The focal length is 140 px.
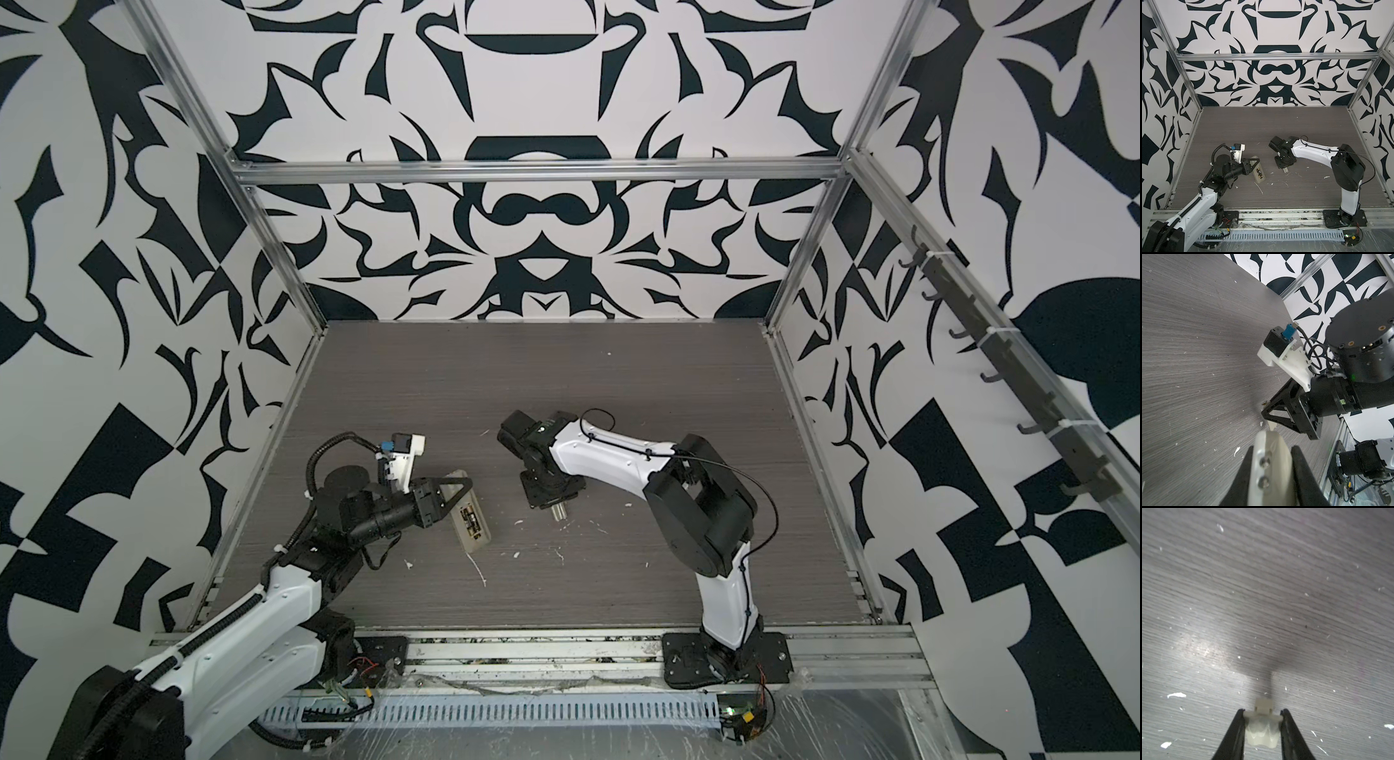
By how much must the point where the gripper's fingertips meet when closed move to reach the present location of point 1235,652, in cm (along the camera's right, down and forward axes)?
(-2.2, -3.8, 1.9)

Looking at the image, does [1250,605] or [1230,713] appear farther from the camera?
[1230,713]

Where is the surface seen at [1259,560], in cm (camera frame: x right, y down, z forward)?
(-0.7, -4.6, 9.5)

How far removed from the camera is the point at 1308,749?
0.061 metres

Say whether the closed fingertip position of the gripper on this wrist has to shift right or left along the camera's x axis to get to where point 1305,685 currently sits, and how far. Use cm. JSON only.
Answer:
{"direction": "right", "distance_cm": 3.7}

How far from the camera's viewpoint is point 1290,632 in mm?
111

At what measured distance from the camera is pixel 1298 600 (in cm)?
10.4

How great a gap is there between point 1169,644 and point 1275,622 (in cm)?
8.4

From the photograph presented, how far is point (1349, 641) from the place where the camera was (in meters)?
0.118

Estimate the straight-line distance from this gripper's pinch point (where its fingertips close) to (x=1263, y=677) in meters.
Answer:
0.032

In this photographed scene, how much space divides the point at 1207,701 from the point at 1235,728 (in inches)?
2.55

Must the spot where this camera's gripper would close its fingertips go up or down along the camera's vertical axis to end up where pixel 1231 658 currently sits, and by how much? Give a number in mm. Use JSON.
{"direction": "up", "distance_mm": 32}

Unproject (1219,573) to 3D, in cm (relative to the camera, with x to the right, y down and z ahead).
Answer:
(-3.3, -3.9, 9.5)

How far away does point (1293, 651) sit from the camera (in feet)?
0.383

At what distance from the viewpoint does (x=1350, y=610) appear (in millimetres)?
110

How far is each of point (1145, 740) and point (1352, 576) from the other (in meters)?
0.230

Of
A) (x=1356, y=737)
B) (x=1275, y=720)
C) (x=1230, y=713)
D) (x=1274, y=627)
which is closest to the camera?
(x=1275, y=720)

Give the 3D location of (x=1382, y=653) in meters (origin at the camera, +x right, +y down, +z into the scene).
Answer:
(0.098, 0.016, 0.124)

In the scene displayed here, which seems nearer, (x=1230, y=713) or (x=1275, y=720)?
(x=1275, y=720)

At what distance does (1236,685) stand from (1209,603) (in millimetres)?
67

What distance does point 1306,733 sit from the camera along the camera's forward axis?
14.5cm

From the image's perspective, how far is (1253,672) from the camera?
0.120 meters

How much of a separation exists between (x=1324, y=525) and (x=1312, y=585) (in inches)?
1.34

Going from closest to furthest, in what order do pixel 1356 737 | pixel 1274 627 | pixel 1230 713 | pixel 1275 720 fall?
pixel 1275 720, pixel 1274 627, pixel 1230 713, pixel 1356 737

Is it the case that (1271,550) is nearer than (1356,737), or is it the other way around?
(1271,550)

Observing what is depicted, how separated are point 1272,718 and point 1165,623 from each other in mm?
98

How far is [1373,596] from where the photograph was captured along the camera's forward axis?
0.108m
